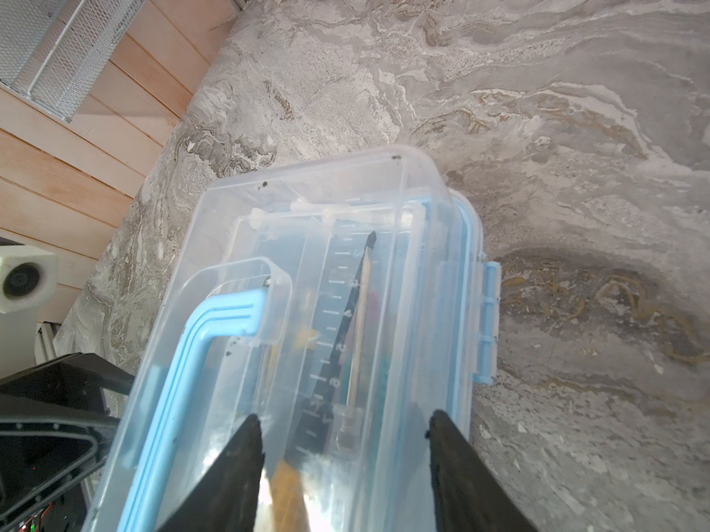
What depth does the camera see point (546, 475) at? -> 16.0 cm or so.
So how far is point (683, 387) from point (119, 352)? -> Around 53.4 cm, point to point.
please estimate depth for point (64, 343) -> Estimated at 48.0 cm.
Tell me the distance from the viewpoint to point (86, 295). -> 49.7 cm.
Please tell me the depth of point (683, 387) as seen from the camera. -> That's 15.0 cm.
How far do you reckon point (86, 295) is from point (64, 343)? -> I'd say 8.0 cm.
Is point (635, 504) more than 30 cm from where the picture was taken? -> No.
